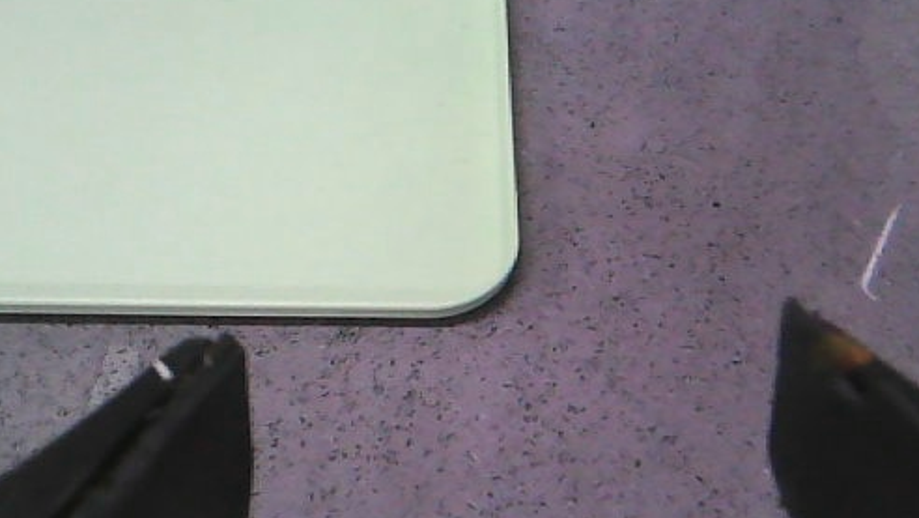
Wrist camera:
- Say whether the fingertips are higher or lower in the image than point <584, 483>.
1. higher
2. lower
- 1
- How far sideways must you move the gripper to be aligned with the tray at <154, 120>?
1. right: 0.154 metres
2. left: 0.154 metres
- 2
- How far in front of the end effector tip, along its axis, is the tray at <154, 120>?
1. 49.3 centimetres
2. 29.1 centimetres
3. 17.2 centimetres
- 2
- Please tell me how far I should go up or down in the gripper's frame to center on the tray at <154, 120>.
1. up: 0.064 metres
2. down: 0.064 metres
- 2
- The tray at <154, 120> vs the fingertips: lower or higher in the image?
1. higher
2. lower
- 1
